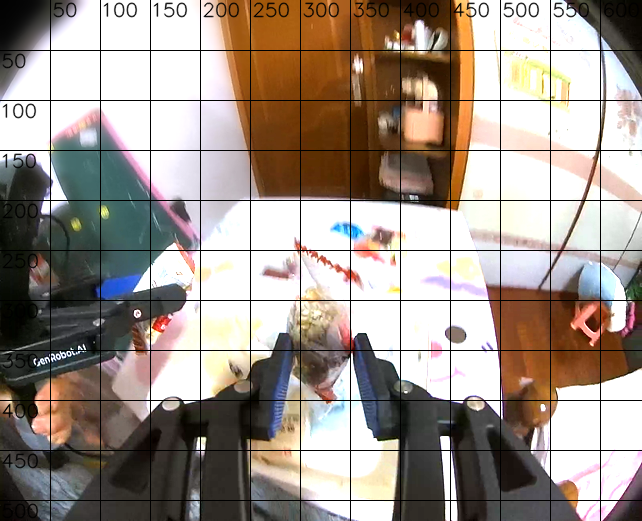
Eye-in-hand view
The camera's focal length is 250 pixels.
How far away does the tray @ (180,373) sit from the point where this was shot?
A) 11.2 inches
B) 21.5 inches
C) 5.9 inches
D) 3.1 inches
A)
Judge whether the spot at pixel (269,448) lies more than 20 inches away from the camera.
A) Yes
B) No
B)
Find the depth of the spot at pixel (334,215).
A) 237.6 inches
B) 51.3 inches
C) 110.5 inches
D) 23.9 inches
D)
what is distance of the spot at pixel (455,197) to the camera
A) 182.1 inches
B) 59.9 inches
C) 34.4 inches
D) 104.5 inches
C)
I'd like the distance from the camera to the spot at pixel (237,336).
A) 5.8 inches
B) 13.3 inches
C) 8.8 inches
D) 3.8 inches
B)
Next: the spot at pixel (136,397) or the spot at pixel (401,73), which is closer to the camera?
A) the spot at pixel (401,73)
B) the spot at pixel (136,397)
B)
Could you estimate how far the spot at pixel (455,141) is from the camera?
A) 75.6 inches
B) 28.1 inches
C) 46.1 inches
B)
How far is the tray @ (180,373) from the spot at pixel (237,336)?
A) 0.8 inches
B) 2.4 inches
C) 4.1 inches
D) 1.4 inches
C)
